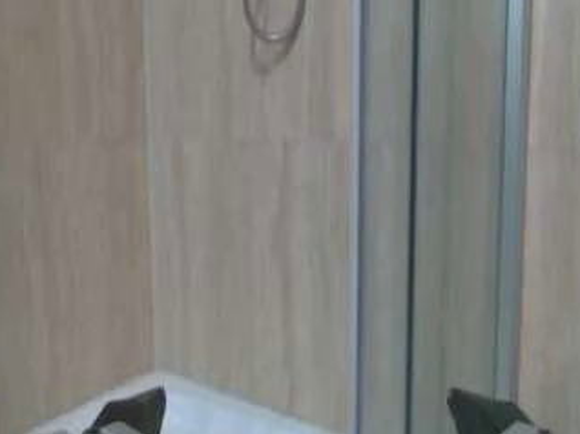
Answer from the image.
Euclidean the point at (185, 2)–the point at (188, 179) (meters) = 0.30
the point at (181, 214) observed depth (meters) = 1.36
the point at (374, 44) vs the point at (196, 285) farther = point at (196, 285)
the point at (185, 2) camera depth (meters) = 1.30
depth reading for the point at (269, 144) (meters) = 1.22
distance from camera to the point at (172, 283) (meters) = 1.40
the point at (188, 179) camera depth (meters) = 1.34
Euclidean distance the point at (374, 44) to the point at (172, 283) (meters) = 0.88
